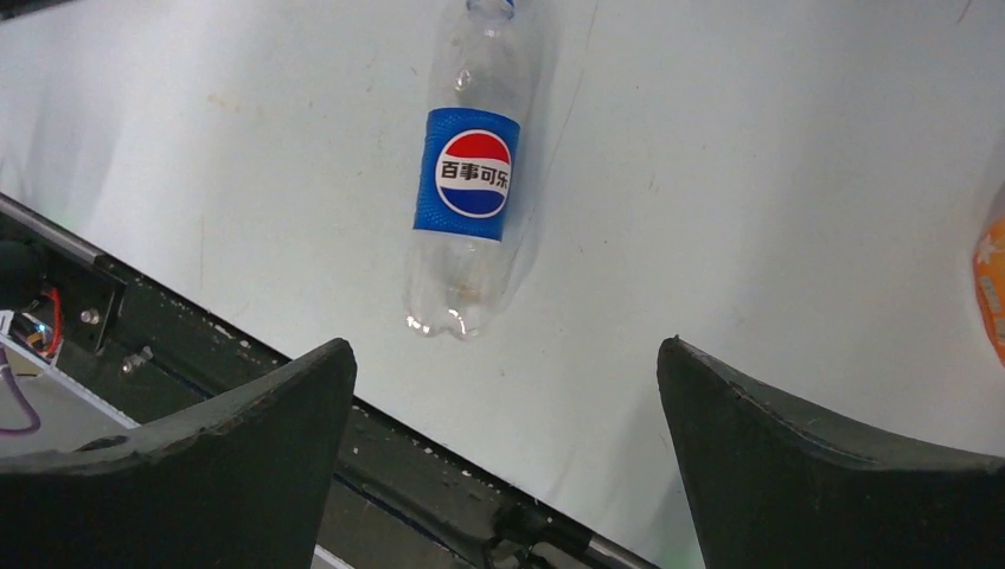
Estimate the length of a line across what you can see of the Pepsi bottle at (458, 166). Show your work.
Real size ≈ 5.6 cm
Edges: (422, 162), (512, 173)
Size in pixels = √((512 − 422)² + (173 − 162)²) = 91 px
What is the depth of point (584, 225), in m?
0.343
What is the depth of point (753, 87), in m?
0.312
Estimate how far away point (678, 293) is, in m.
0.330
